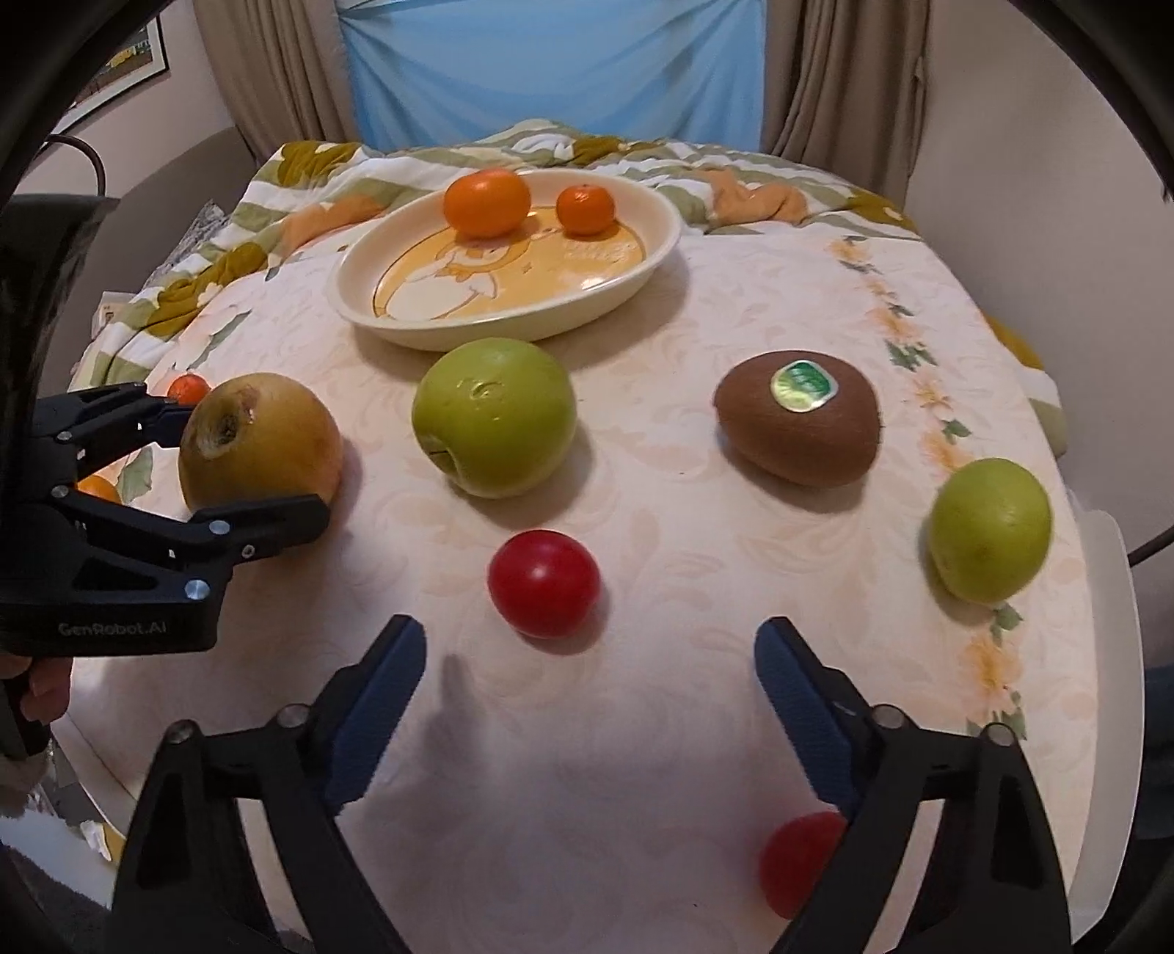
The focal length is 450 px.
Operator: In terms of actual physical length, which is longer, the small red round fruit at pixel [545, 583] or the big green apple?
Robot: big green apple
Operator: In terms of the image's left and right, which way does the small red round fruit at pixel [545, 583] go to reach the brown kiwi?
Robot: right
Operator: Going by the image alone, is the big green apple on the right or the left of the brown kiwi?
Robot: left
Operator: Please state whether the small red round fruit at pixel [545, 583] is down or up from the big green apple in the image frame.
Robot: down
